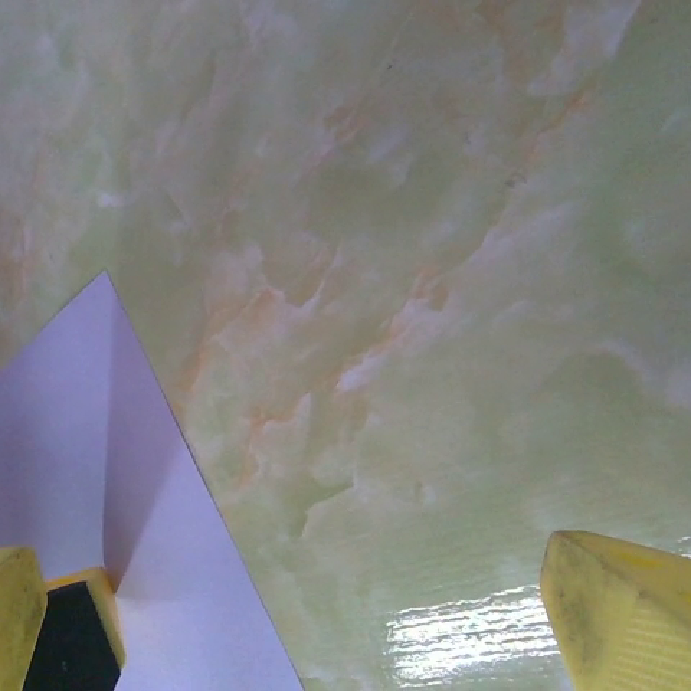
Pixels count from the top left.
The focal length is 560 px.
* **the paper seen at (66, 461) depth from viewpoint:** 0.23 m
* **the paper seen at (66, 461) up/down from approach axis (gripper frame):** 0.07 m down
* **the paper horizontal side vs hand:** left
